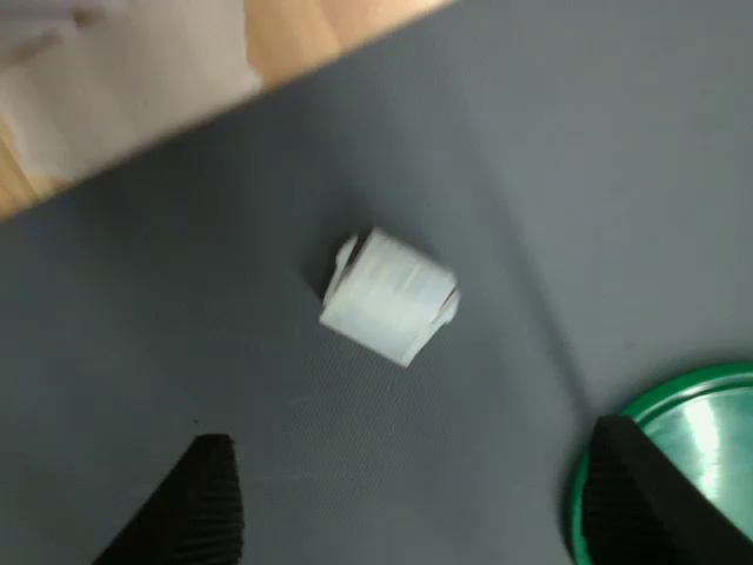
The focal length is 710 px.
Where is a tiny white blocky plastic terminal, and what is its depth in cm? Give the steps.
Location: (388, 294)
Opposite edges: (332, 266), (443, 325)
Span in the image = √((443 − 332)² + (325 − 266)²) = 126 px
Real span ≈ 3.0 cm
Depth = focal length × real span / span in the image = 710 × 3.0 / 126 = 16.9 cm
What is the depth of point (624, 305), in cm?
18.1
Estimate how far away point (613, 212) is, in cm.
17.4
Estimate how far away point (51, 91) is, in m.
0.167
